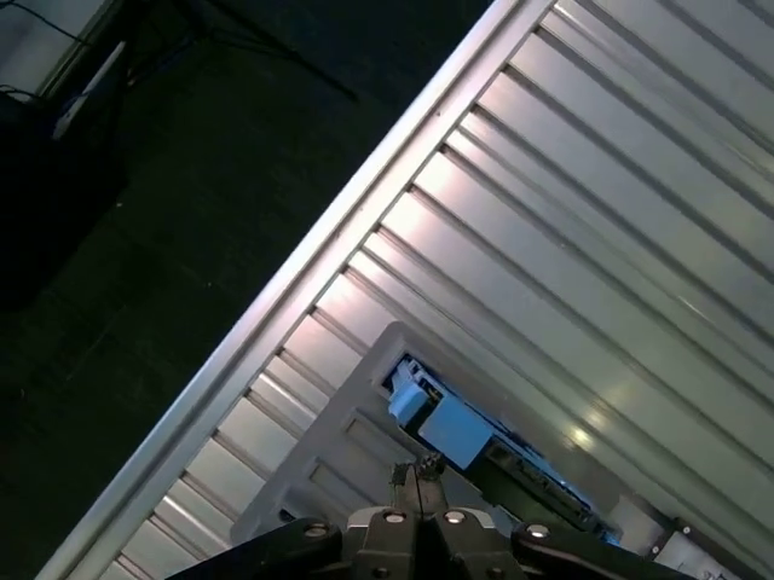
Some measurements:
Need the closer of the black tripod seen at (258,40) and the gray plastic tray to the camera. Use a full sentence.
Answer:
Looking at the black tripod seen at (258,40) and the gray plastic tray, what sits nearer the lens is the gray plastic tray.
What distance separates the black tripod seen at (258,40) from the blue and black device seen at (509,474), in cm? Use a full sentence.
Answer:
The black tripod seen at (258,40) and the blue and black device seen at (509,474) sit about 121.9 cm from each other.
